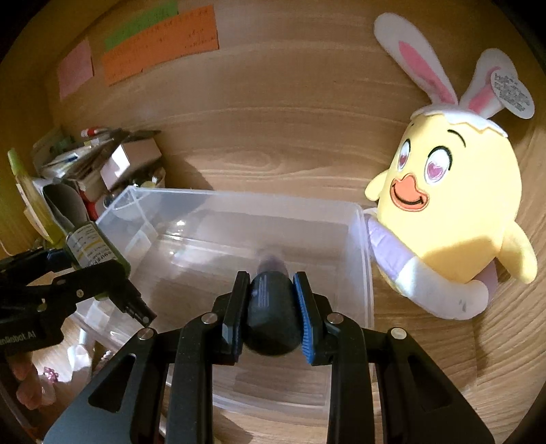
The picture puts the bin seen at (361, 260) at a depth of 13.3 cm.
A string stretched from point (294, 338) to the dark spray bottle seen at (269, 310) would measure 1.7 cm.
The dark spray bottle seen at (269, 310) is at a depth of 8.8 cm.
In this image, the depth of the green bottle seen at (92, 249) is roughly 10.7 cm.
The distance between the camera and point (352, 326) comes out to 7.0 cm.
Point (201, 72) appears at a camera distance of 19.2 cm.
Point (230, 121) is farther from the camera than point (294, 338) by 15.4 cm.
